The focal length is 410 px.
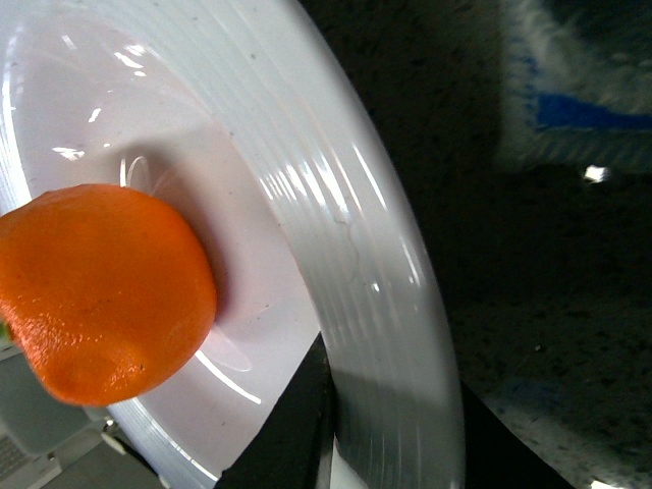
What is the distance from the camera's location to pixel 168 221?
0.13m

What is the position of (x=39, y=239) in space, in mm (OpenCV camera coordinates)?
(-79, -3, 111)

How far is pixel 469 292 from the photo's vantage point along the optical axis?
0.10 meters

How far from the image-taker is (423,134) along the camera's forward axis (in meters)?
0.09

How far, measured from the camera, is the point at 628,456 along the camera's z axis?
89 mm

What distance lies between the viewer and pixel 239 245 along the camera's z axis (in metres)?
0.13

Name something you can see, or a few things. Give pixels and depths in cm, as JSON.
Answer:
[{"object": "orange", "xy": [103, 290], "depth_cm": 11.2}]

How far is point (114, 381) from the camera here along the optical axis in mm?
115

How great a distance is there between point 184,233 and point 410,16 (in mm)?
93

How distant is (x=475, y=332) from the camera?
0.10 metres

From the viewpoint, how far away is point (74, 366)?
0.366 ft

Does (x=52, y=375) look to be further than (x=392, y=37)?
Yes

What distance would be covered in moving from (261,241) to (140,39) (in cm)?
6.1

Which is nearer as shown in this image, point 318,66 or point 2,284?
point 318,66

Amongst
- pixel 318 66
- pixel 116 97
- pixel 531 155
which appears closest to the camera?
pixel 318 66

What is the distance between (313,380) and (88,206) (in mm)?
89

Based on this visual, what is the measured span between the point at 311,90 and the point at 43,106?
0.446 ft

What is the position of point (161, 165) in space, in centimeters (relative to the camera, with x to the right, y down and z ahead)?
(-5.6, -2.8, 13.6)
